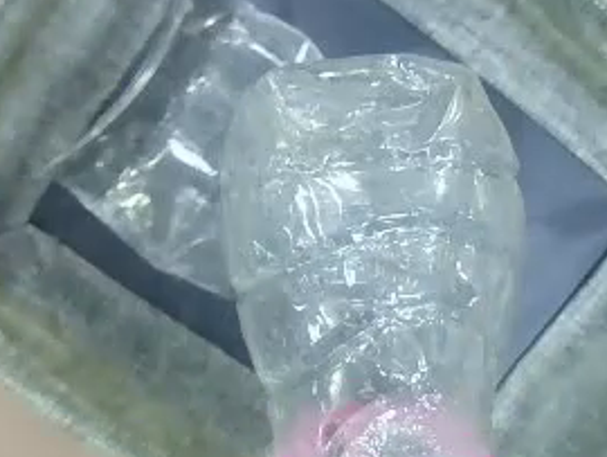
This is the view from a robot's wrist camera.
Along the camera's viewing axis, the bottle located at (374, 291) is eleven centimetres out.
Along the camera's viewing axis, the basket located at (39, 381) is twenty-seven centimetres out.
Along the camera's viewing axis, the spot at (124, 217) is thirty-three centimetres out.
